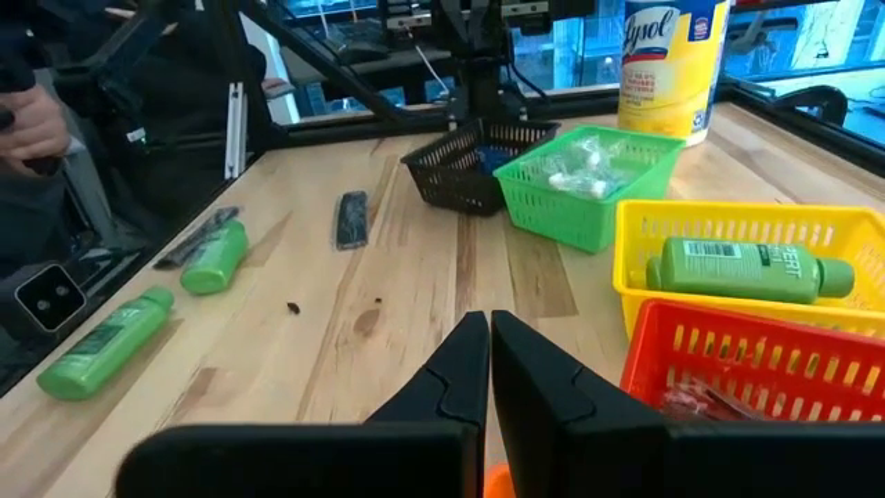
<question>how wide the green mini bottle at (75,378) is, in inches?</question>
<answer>It's about 1.3 inches across.</answer>
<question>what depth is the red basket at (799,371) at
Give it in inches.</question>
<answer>That's 7.7 inches.</answer>
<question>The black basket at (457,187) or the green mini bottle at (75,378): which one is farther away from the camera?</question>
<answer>The black basket is further.</answer>
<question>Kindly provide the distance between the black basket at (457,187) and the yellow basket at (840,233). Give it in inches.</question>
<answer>About 11.6 inches apart.</answer>
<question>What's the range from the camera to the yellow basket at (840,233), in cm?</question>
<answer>Approximately 27.9 centimeters.</answer>
